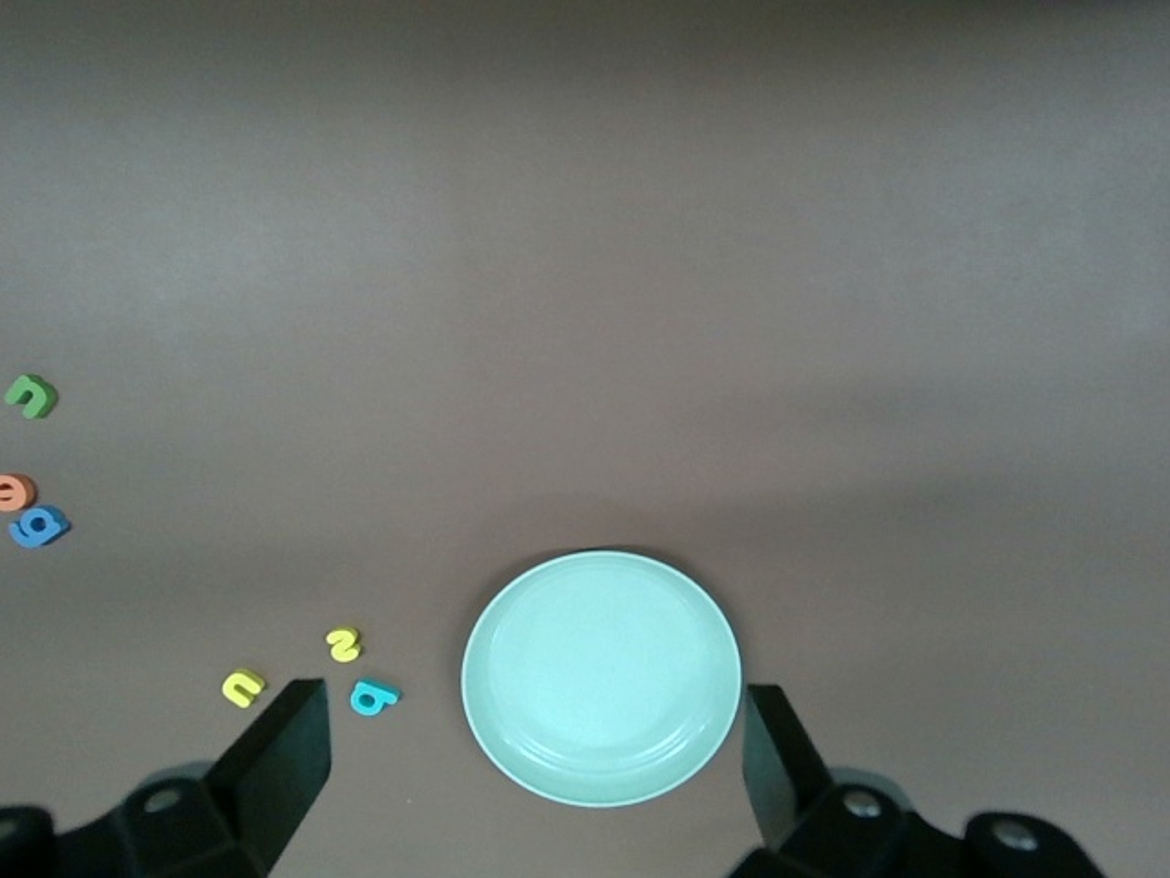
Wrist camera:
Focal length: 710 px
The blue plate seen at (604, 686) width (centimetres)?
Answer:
Best guess: 19.7 centimetres.
